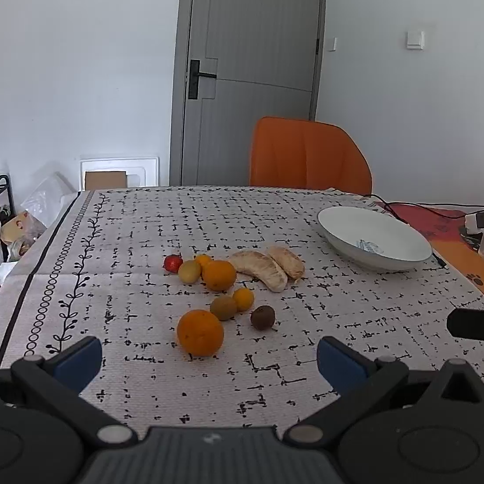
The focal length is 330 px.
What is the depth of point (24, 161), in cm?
165.7
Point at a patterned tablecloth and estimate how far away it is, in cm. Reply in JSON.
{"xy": [367, 319], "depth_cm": 34.5}
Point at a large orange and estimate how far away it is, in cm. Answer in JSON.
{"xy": [200, 333], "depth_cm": 27.5}
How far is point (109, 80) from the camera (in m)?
1.55
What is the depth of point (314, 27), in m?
1.55
